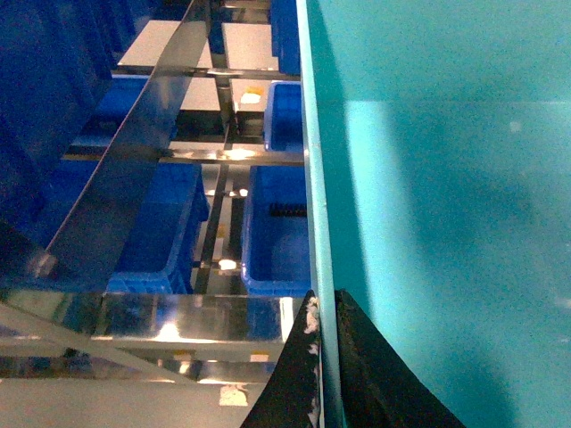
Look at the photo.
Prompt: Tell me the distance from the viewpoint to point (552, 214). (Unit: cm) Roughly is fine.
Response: 22 cm

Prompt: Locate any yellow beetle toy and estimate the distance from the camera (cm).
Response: I don't see any yellow beetle toy in this image.

